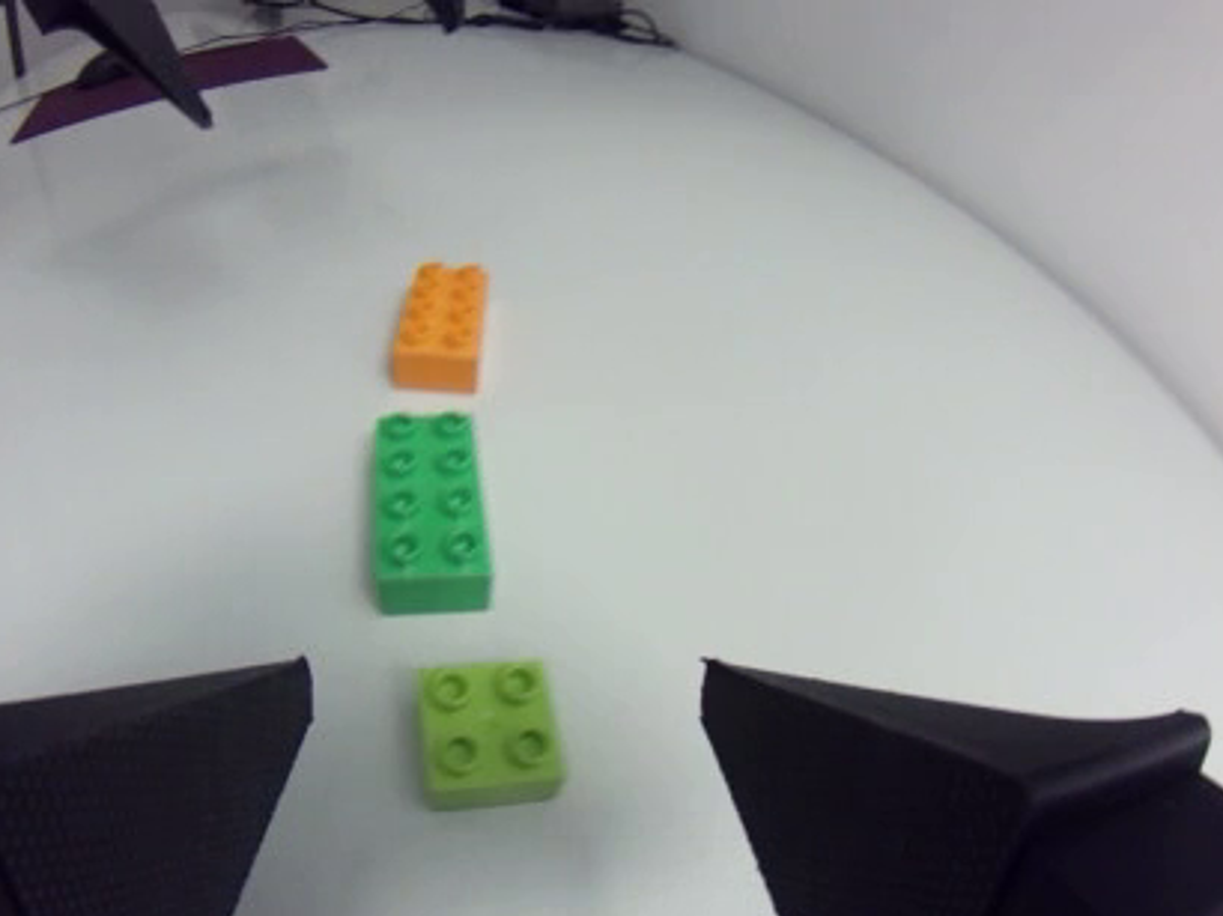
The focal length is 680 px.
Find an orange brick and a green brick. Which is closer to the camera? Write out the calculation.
Orange brick: at (436, 326), depth ≈ 25.1 cm
Green brick: at (425, 511), depth ≈ 19.2 cm
Comparison: 19.2 < 25.1
Closer to the camera: green brick
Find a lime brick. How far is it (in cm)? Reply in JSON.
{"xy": [493, 732], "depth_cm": 15.2}
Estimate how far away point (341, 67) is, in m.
0.594
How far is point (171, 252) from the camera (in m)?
0.317
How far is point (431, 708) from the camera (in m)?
0.154
